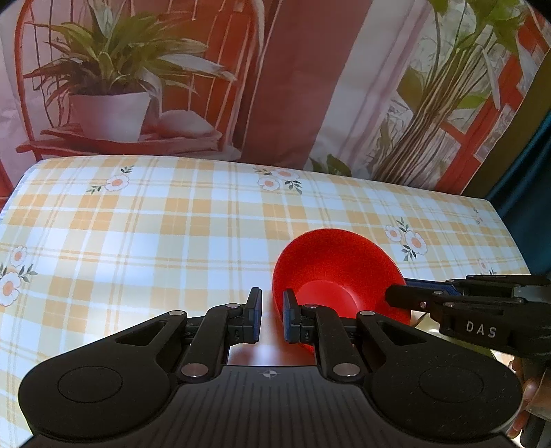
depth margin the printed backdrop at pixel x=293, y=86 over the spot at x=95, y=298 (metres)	0.140
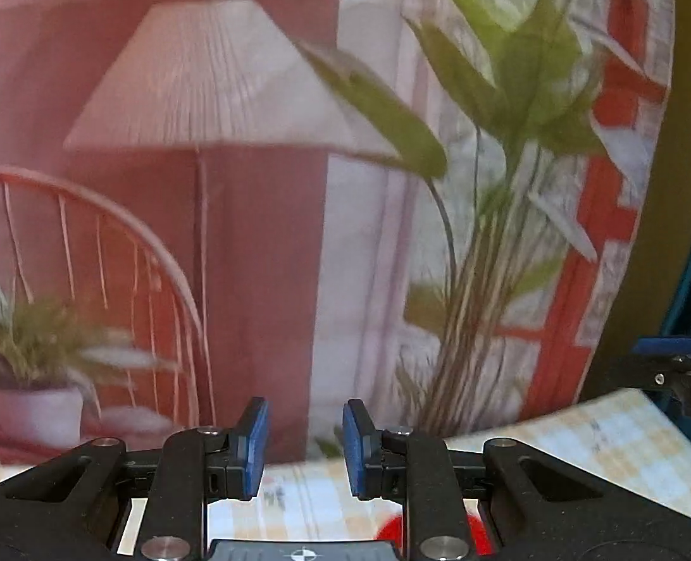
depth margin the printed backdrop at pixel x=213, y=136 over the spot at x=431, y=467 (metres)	0.285
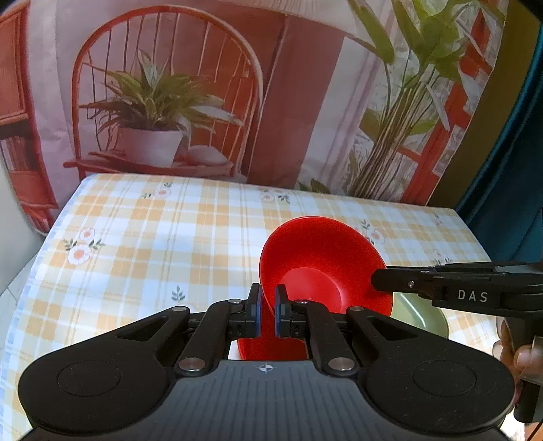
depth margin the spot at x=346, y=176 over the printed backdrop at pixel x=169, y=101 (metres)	0.158
